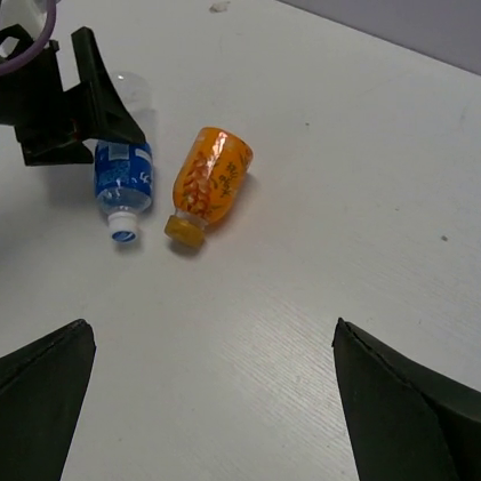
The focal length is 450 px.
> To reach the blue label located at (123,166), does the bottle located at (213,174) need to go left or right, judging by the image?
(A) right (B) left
B
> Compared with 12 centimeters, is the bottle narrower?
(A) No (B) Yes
B
